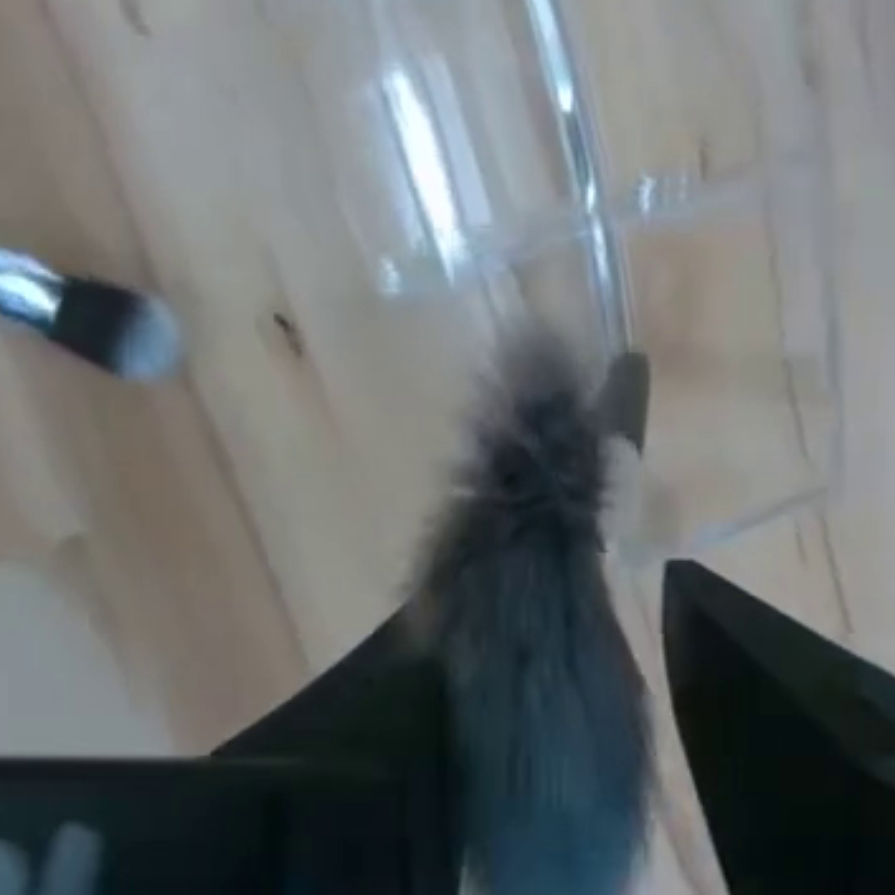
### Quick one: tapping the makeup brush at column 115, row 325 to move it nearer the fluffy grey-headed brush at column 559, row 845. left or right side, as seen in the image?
Left

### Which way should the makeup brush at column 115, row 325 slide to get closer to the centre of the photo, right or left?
Right

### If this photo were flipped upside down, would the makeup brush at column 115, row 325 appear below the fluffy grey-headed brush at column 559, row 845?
Yes

